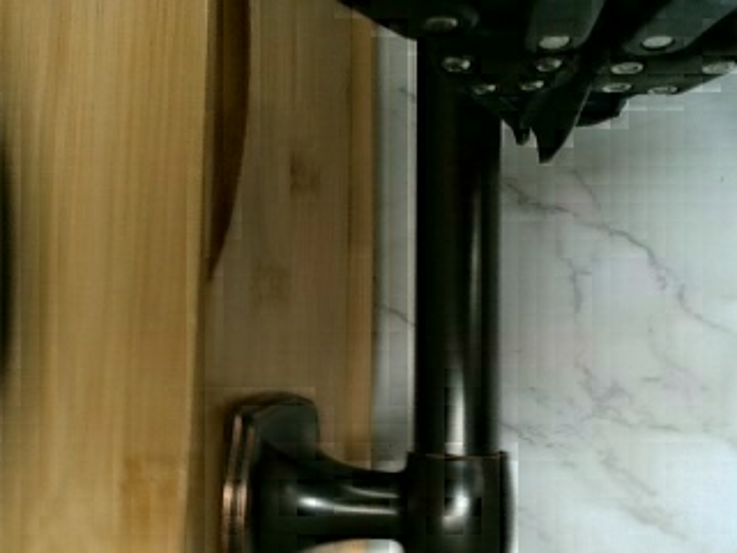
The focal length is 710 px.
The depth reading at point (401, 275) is 25 centimetres.
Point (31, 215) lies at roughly 14 centimetres from the camera.
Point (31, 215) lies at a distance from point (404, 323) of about 14 centimetres.
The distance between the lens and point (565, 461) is 24 centimetres.
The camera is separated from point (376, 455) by 25 centimetres.
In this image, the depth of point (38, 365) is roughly 14 centimetres.
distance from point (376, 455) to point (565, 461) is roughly 6 centimetres
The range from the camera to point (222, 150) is 14 centimetres.
